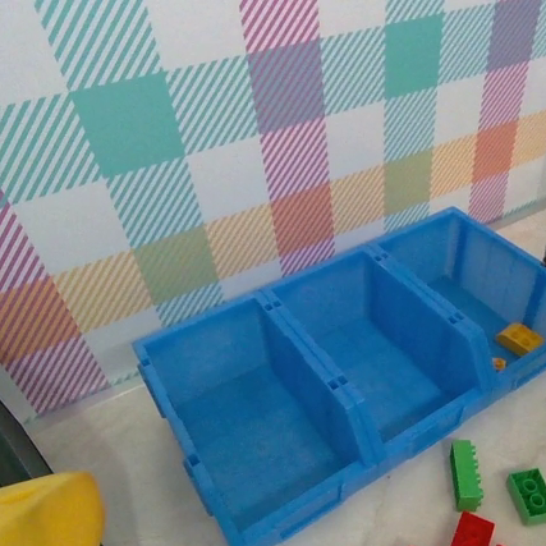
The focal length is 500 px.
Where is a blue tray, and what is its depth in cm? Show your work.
Location: (306, 386)
Endpoints: (319, 265), (417, 453)
Size in the image = sqrt((417 - 319)^2 + (453 - 265)^2) = 212 px
Real size ≈ 24.7 cm
Depth = focal length * real size / size in the image = 500 * 24.7 / 212 = 58.3 cm
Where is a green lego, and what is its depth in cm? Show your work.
Location: (530, 492)
Endpoints: (520, 472), (543, 521)
Size in the image = sqrt((543 - 520)^2 + (521 - 472)^2) = 54 px
Real size ≈ 5.1 cm
Depth = focal length * real size / size in the image = 500 * 5.1 / 54 = 47.2 cm
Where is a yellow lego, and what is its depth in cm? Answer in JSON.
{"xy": [515, 338], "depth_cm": 64.8}
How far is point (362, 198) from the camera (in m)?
0.715
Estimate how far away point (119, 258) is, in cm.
56.8
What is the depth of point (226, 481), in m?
0.532
